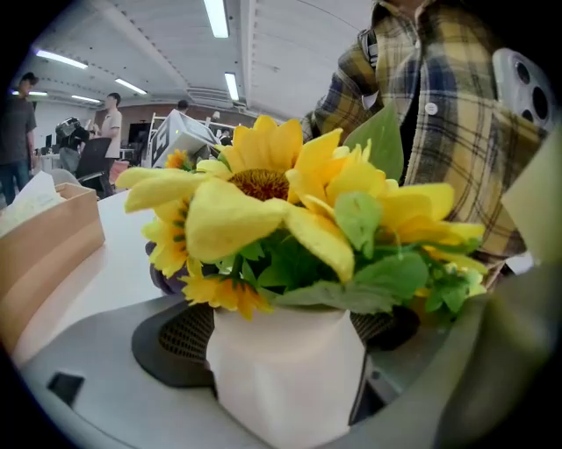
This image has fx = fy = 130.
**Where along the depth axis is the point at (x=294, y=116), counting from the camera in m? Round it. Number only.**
3.6

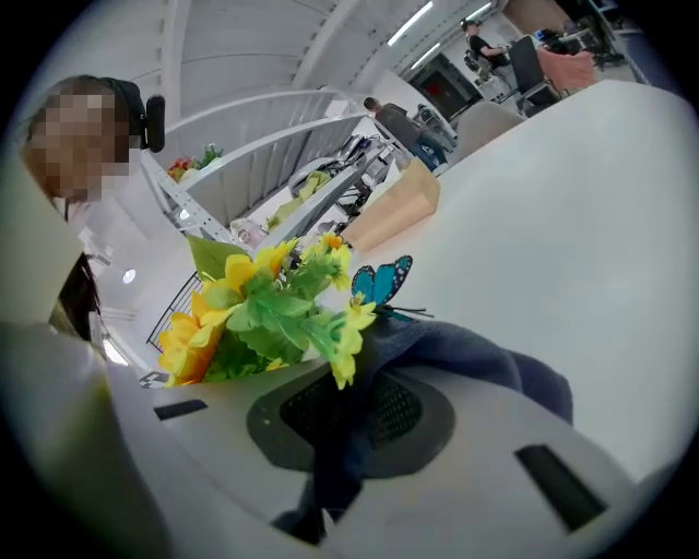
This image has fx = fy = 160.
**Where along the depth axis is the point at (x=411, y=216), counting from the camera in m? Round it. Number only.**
0.3

